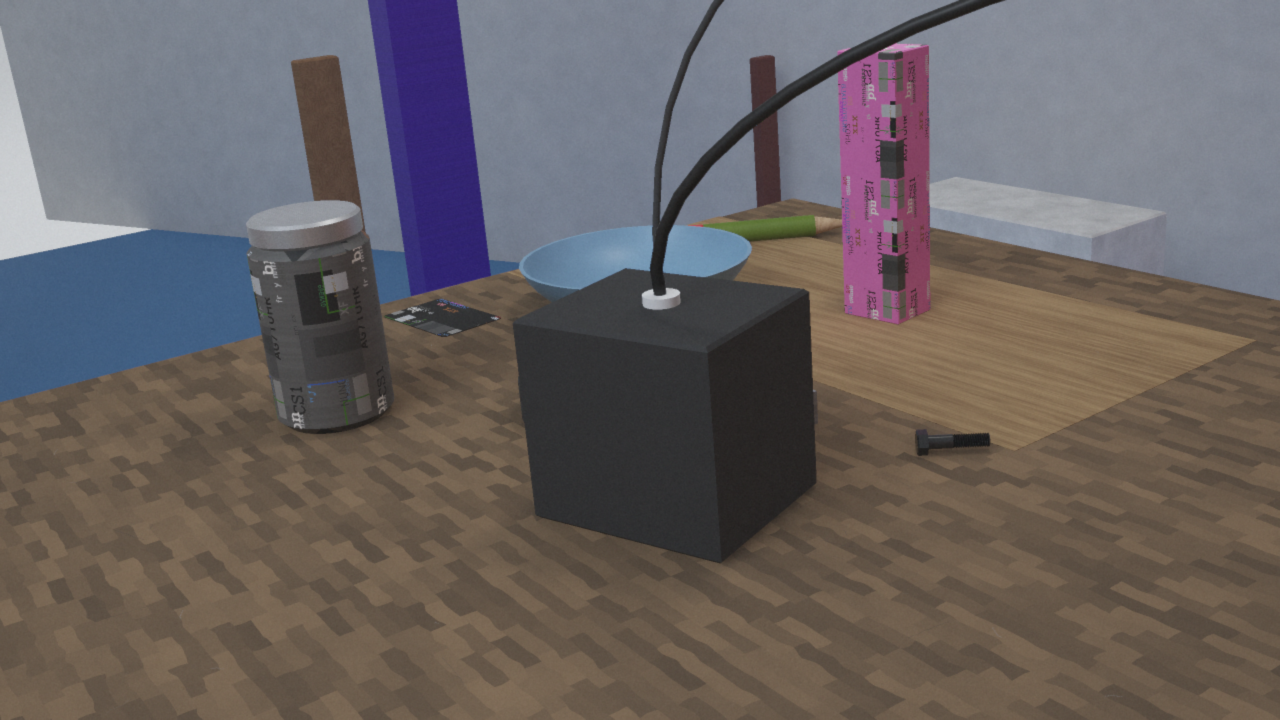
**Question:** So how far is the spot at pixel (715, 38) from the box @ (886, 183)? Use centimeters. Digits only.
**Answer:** 284.9

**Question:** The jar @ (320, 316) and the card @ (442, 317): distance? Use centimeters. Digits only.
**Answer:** 23.8

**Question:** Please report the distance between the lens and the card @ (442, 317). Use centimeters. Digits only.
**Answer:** 102.1

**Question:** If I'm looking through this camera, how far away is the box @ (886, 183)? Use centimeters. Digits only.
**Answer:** 89.2

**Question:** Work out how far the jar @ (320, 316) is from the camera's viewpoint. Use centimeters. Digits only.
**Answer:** 78.6

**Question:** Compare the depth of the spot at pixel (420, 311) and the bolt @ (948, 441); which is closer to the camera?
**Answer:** bolt @ (948, 441)

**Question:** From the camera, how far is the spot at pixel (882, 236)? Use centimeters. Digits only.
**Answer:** 90.8

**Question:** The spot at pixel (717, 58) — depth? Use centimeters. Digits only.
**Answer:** 365.4

